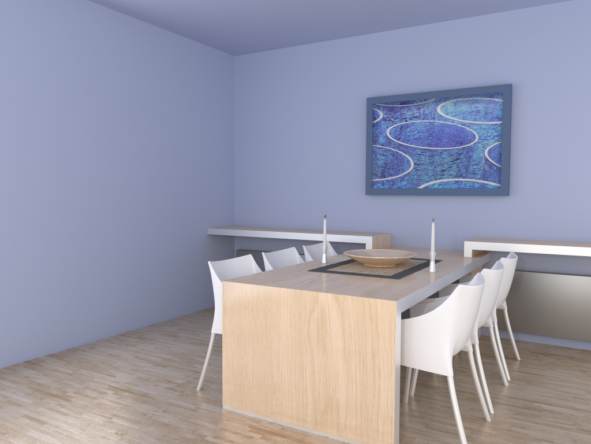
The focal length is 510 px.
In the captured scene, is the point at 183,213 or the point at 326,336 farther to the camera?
the point at 183,213

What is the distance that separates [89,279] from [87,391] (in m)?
1.20

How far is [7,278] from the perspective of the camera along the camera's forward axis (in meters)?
3.52

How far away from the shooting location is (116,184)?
14.1 feet

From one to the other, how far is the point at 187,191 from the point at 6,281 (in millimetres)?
1909

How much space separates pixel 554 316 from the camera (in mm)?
4028

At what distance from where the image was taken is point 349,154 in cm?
495

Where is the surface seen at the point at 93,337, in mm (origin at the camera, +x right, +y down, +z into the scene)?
(-1632, 931, 4141)

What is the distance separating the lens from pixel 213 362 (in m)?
3.64

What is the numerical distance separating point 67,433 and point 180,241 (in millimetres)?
2564

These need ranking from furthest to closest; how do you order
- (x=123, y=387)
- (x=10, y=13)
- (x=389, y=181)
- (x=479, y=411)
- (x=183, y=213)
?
(x=183, y=213), (x=389, y=181), (x=10, y=13), (x=123, y=387), (x=479, y=411)

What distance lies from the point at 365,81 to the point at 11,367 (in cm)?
373

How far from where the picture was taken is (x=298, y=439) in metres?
2.51

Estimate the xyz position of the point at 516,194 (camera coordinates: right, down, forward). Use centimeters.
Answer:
(181, -23, 421)

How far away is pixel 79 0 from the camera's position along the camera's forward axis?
12.9ft

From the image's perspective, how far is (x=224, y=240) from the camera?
5.55 meters

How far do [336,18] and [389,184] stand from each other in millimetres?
1511

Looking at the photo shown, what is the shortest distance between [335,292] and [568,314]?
245cm

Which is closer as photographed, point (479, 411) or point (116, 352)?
point (479, 411)

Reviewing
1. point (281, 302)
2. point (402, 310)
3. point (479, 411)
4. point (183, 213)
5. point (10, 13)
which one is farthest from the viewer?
point (183, 213)

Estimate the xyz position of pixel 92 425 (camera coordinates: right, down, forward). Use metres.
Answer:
(-1.05, 1.05, 2.65)

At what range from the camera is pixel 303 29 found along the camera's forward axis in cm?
468

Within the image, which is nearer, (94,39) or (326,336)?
(326,336)
